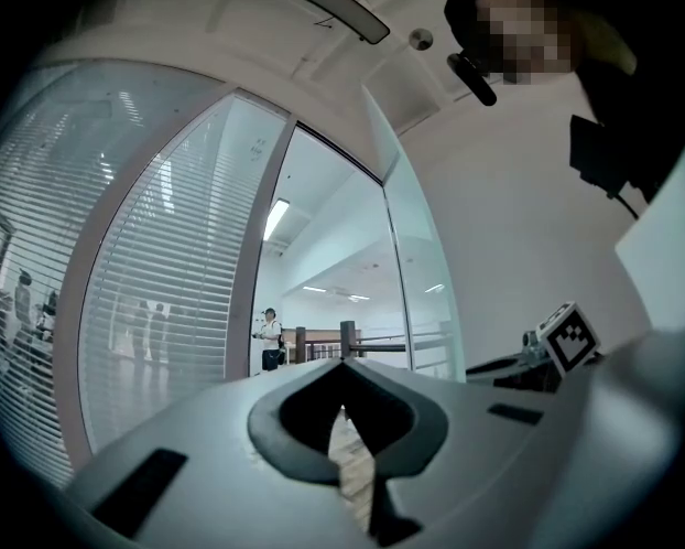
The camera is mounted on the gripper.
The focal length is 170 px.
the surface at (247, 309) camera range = 39.6 centimetres
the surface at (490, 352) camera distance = 71.9 centimetres
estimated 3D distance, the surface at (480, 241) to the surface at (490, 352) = 70.0 centimetres
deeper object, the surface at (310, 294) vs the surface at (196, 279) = the surface at (310, 294)
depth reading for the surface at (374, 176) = 123.2 centimetres
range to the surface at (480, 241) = 89.9 centimetres
